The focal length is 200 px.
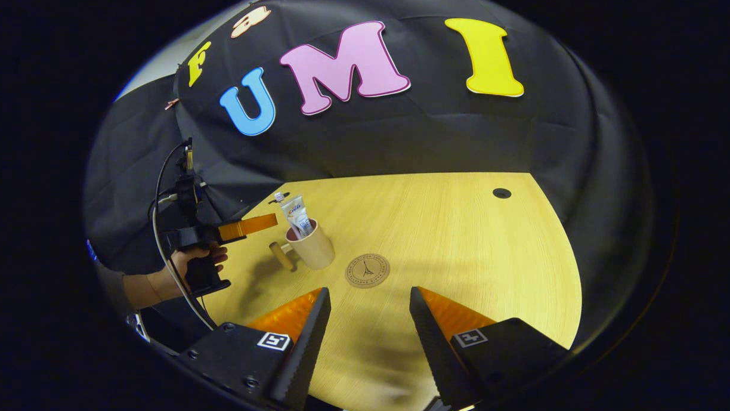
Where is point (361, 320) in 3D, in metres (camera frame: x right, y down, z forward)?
(-0.006, 0.205, 0.253)

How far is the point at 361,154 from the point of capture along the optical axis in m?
0.678

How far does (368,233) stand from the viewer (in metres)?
0.451

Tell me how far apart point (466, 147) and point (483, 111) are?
147mm

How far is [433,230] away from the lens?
0.395 m

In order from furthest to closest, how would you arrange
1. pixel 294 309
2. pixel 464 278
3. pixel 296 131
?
pixel 296 131
pixel 464 278
pixel 294 309

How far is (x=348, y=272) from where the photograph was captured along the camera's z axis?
355 millimetres

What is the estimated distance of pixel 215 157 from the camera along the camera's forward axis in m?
0.827

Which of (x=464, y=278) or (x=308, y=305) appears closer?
(x=308, y=305)

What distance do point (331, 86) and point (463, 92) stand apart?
15.69 inches

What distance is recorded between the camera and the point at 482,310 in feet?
0.660

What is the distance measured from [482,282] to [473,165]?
1.477ft

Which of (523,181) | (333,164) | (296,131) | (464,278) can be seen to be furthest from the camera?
(333,164)

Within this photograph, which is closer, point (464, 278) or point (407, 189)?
point (464, 278)

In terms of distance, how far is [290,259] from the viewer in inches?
17.12

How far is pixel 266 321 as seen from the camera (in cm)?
8.3

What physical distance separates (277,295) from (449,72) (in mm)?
744

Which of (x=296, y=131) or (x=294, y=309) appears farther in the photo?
(x=296, y=131)

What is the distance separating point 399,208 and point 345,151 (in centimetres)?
34.4

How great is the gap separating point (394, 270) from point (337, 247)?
0.526 ft

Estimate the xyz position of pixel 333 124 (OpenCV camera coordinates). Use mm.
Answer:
(-111, -319, 608)

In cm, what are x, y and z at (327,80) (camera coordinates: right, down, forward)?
(-11.8, -45.1, 47.6)

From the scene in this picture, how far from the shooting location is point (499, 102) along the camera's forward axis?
1.152 feet
